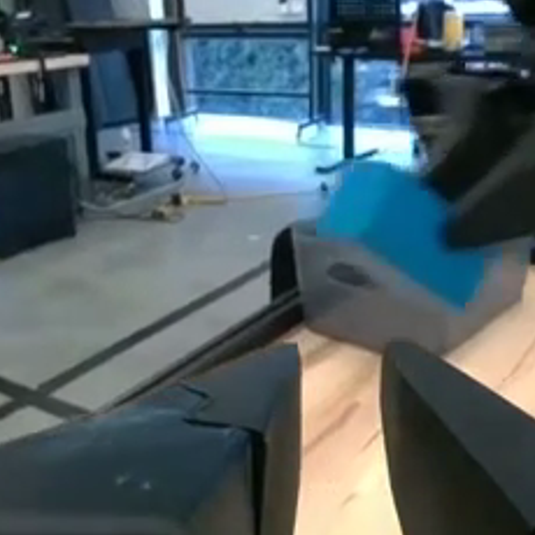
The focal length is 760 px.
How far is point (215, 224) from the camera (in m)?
3.944
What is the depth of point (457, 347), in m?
0.567
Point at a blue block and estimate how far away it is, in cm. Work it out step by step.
Pixel: (387, 212)
Edges: (338, 190), (488, 269)
Size in pixels = √((488 - 338)² + (269 - 190)²) = 170 px
Physical size ≈ 6.2 cm
Depth = focal length × physical size / size in pixels = 760 × 6.2 / 170 = 27.7 cm
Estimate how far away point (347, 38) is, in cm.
473.2
